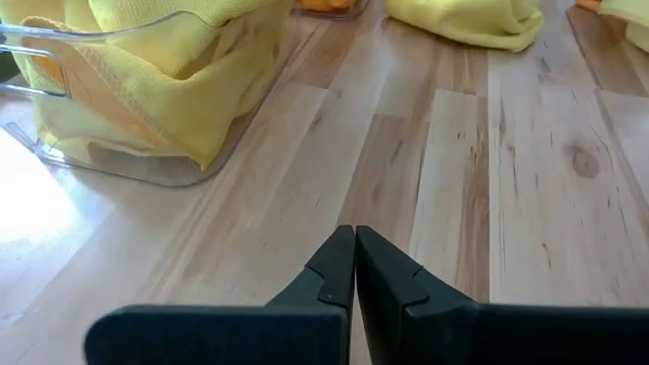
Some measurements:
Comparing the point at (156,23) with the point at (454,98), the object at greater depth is the point at (454,98).
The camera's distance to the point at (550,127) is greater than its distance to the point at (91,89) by 9 cm.
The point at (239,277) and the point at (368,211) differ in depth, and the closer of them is the point at (239,277).
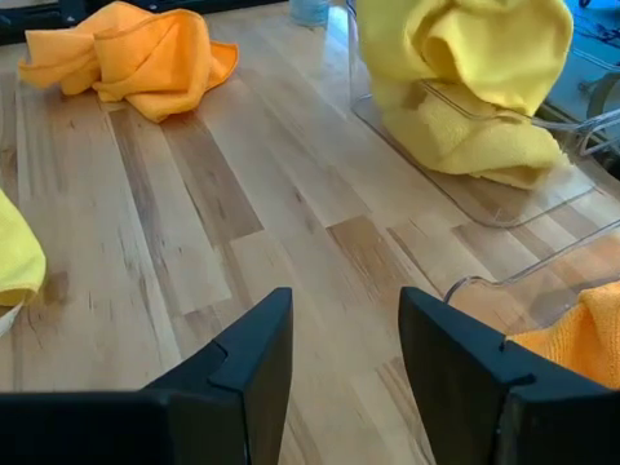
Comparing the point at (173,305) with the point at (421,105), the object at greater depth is the point at (421,105).
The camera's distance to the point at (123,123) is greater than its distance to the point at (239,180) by 6 cm.
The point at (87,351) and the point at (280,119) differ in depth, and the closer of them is the point at (87,351).
